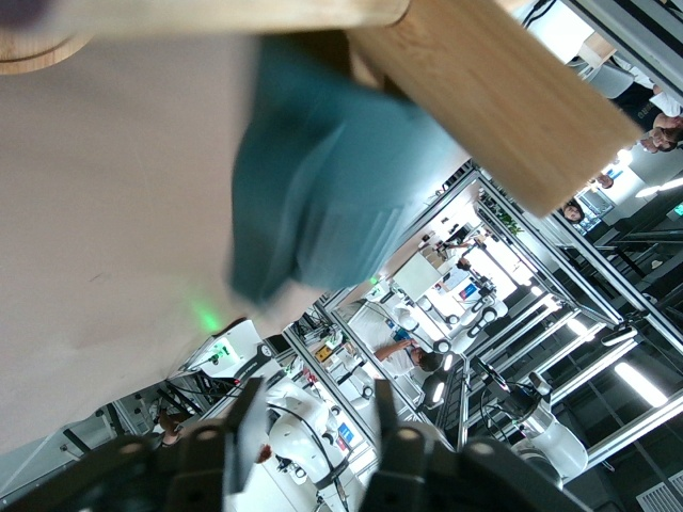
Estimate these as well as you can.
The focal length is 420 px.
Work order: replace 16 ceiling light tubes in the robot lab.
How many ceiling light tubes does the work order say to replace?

16 light tubes

distance camera the rack at column 503, row 96

8 cm.

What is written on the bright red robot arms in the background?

The robot arms are mostly white, not red.

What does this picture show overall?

It is a tilted view from a gripper in a busy robotics workspace, with blurry wooden bars and a teal object up close, and white robot arms, metal frames and people in the background.

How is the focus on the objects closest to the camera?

The nearest wooden and teal objects are blurry, while the background is sharper.

Looking at this photo, what's the depth of the surface at column 412, row 50?

8 cm.

The point at column 332, row 181 nearer to the lens than the surface at column 132, row 143? Write 1 for yes and 0 for no.

1

